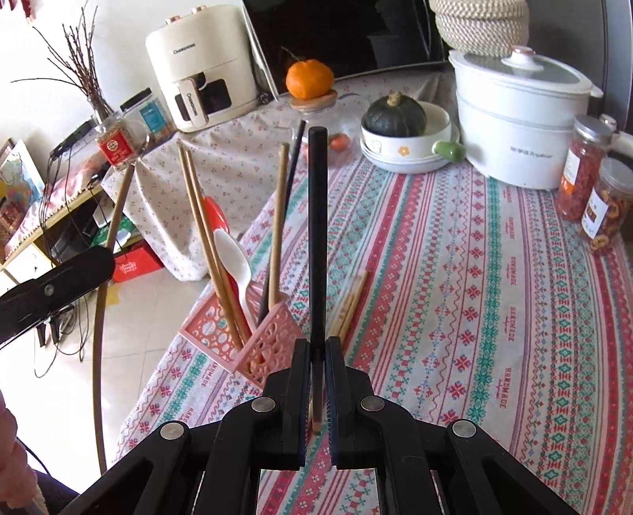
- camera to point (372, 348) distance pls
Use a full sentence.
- From the viewpoint of this photo, point (372, 348) is 29.2cm away.
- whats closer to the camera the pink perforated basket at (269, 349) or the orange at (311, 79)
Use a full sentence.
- Comparing how far the pink perforated basket at (269, 349) and the orange at (311, 79) are from the camera, the nearer is the pink perforated basket.
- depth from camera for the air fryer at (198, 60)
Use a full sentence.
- The depth of the air fryer at (198, 60) is 48.8cm.
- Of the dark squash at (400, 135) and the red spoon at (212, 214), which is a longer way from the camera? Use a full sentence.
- Of the dark squash at (400, 135) and the red spoon at (212, 214), the one farther from the camera is the dark squash.
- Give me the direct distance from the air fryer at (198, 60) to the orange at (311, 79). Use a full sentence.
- Taking depth into account, the air fryer at (198, 60) and the orange at (311, 79) are 29.8cm apart.
